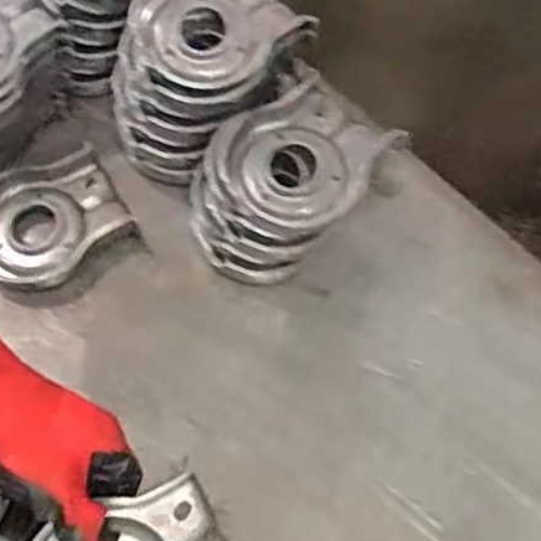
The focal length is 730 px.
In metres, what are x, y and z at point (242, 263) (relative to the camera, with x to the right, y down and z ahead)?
(-0.022, -0.006, 0.554)

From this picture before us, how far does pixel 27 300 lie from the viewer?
0.542m

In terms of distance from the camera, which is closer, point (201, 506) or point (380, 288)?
point (201, 506)

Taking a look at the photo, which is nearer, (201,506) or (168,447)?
(201,506)

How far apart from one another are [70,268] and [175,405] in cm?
13.4

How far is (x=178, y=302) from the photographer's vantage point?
1.841ft

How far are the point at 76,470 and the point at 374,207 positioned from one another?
0.339m

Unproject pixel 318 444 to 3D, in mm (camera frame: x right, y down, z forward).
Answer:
(31, 118, 522)

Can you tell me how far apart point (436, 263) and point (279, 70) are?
0.671 ft

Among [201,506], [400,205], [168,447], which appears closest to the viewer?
[201,506]

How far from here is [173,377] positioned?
0.533 meters

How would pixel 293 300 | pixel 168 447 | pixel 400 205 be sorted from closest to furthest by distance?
pixel 168 447 → pixel 293 300 → pixel 400 205

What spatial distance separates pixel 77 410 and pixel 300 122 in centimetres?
28.0

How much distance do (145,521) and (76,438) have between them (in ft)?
0.249

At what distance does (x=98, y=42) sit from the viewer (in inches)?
23.05

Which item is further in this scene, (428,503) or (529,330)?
(529,330)

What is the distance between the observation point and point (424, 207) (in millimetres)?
634

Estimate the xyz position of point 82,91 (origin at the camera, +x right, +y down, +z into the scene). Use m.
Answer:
(-0.169, -0.161, 0.632)

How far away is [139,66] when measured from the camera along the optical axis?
524mm

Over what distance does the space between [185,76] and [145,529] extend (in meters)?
0.310

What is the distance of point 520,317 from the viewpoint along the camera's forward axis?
0.599 metres

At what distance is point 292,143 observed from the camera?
1.770ft

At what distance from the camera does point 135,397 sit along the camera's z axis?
1.718ft
